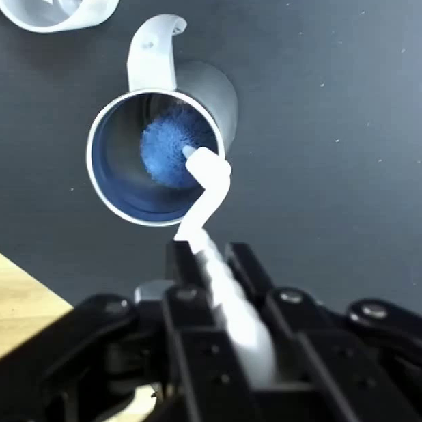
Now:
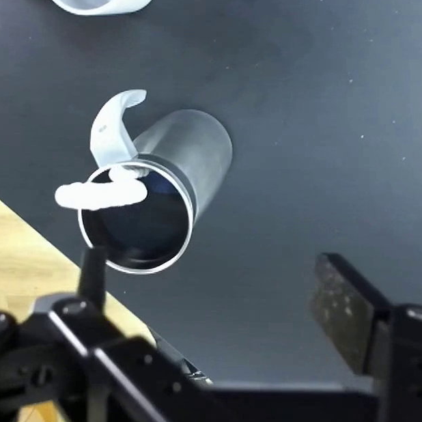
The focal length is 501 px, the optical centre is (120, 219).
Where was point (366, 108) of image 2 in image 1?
[339, 111]
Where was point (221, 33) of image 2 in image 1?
[187, 43]
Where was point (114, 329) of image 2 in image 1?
on the gripper
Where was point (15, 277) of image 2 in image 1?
out of view
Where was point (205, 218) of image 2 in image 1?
hidden
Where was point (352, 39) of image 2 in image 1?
[321, 42]
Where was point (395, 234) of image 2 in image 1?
[377, 237]
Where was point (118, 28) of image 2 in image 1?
[80, 43]
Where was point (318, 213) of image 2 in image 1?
[299, 221]
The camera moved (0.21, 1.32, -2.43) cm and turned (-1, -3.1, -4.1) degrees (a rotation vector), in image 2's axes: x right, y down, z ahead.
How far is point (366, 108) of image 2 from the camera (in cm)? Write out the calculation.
Same point in image 1: (339, 111)
Lens distortion: small
Corrected for the turn = (339, 111) rotated by (1, 3.1, 4.1) degrees = (381, 116)
Parallax in x = 381 - 366 = 15 px
Pixels from centre = 381 - 120 = 261 px
Depth = (focal length × move right - pixels from centre × move ahead) / parallax = (501 × 0.21 - 261 × (-2.43)) / 15 = (105.21 - (-634.23)) / 15 = 739.44 / 15 = 49.3 cm
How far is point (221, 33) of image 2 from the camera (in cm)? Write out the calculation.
Same point in image 1: (187, 43)
Lens distortion: small
Corrected for the turn = (187, 43) rotated by (1, 3.1, 4.1) degrees = (228, 38)
Parallax in x = 228 - 221 = 7 px, too small to triangulate
Estimated depth ≈ 51.2 cm
